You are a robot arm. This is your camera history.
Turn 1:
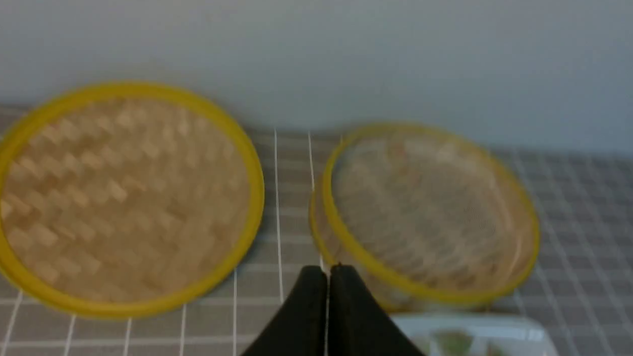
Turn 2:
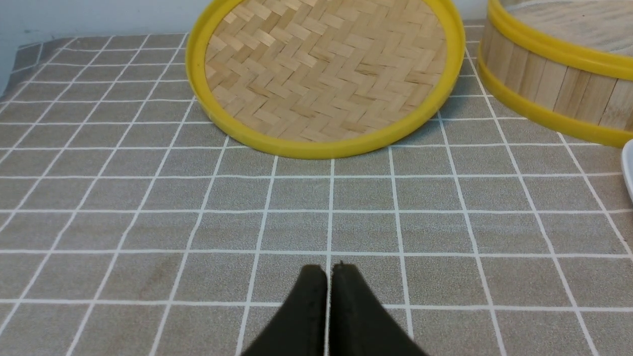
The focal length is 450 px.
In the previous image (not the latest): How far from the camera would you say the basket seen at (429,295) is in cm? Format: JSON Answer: {"value_cm": 40.8}
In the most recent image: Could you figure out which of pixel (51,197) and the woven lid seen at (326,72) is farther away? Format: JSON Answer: {"value": "woven lid seen at (326,72)"}
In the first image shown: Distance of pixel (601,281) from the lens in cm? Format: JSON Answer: {"value_cm": 56.7}
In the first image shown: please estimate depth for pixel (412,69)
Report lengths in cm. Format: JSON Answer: {"value_cm": 54.3}
